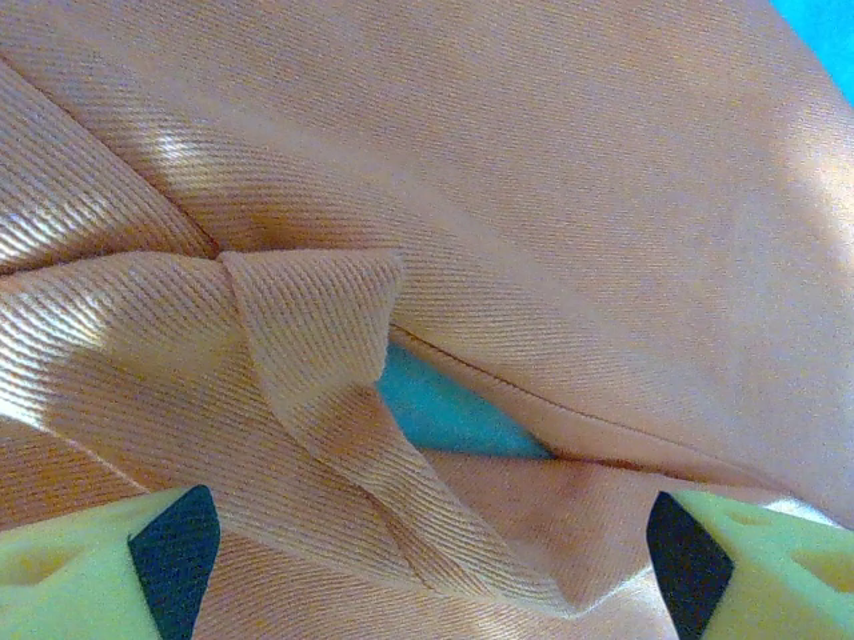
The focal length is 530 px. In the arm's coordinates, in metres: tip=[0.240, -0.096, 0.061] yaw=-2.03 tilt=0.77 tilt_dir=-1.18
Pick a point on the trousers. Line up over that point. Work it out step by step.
Trousers: at (320, 360)
Where the gripper would land: (390, 464)
Gap right in the image ≈ -0.016 m
Gap up in the image ≈ 0.022 m
Image right, in the arm's axes = (cos(yaw), sin(yaw)) = (cos(-2.03), sin(-2.03)) = (-0.443, -0.896)
Image up, in the arm's axes = (-sin(yaw), cos(yaw)) = (0.896, -0.443)
Move = gap right * image right + gap up * image up = -0.016 * (-0.443, -0.896) + 0.022 * (0.896, -0.443) = (0.027, 0.005) m
Target = tip + move = (0.240, -0.096) + (0.027, 0.005) = (0.267, -0.091) m
Distance to move = sqrt(0.027^2 + 0.005^2) = 0.027 m
Lined up already (within 0.02 m)? 0.027 >= 0.02, so no
